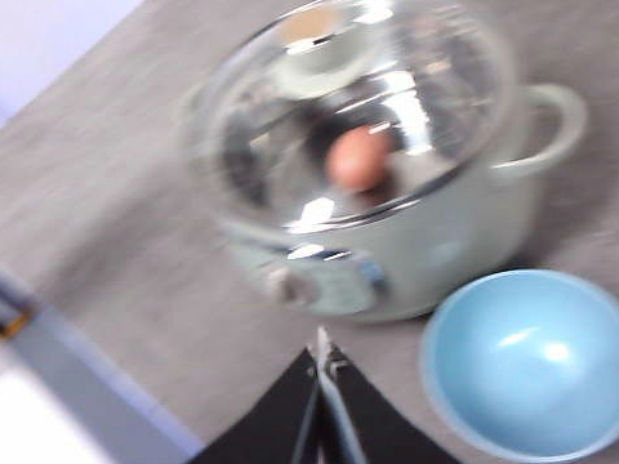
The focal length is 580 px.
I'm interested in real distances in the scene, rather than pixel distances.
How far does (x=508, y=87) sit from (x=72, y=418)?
440 mm

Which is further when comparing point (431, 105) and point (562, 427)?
point (431, 105)

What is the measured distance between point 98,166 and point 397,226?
1.575 feet

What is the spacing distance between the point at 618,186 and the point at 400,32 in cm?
20.6

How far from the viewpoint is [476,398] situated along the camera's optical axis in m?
0.38

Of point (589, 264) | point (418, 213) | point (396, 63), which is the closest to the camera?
point (418, 213)

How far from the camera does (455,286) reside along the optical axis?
0.39 metres

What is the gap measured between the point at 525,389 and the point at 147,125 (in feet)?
1.77

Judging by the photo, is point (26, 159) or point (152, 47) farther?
point (152, 47)

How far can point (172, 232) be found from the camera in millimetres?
591

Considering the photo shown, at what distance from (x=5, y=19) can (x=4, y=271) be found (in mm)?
883

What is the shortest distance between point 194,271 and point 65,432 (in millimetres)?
173

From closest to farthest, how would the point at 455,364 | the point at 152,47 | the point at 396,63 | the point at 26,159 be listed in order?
1. the point at 455,364
2. the point at 396,63
3. the point at 26,159
4. the point at 152,47

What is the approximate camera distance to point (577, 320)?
360mm

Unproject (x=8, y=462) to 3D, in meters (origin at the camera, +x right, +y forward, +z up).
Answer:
(-0.252, 0.489, -0.193)

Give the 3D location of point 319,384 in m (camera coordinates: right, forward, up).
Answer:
(0.002, 0.108, -0.029)

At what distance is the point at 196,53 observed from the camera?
31.02 inches

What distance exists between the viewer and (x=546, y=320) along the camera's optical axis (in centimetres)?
37.4

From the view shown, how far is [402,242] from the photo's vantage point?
350 millimetres

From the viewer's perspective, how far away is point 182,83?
75.4cm

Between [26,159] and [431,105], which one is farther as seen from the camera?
[26,159]

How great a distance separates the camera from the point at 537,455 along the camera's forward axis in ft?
1.09

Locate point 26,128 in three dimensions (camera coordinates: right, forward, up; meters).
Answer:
(-0.389, 0.818, 0.143)
